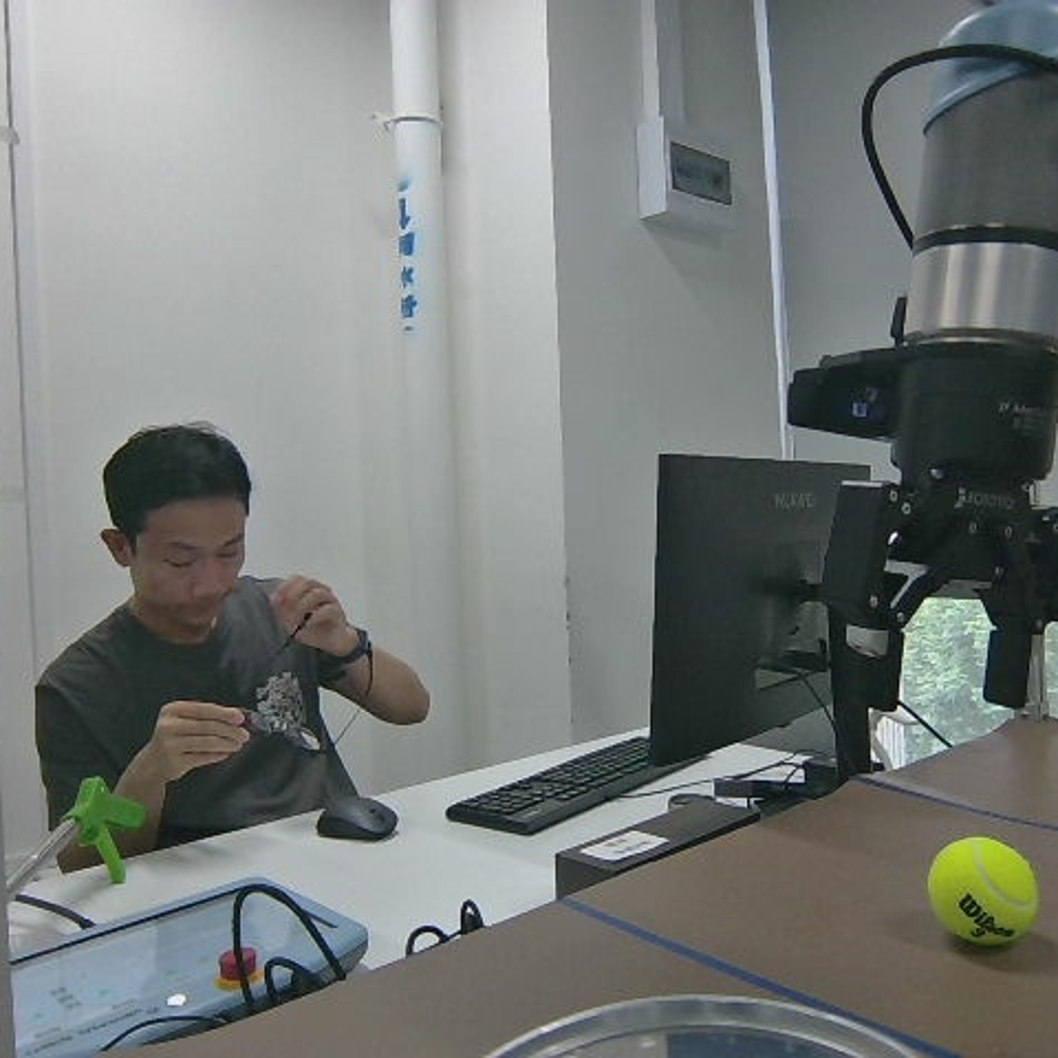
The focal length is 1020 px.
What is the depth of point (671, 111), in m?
2.74
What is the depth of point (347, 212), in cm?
282.3
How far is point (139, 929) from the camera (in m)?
0.92
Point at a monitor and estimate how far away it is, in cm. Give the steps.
Location: (743, 523)
Edge pixels: (754, 736), (763, 458)
Size in the image = sqrt((763 - 754)**2 + (736 - 458)**2) = 278 px
Physical size ~ 31.8 cm
Depth = focal length * physical size / size in the image = 1020 * 31.8 / 278 = 116.7 cm
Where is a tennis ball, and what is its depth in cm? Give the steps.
Location: (984, 893)
Edge pixels: (929, 890), (1037, 890)
Size in the image = 1037 - 929 = 108 px
Physical size ~ 6.7 cm
Depth = focal length * physical size / size in the image = 1020 * 6.7 / 108 = 63.3 cm
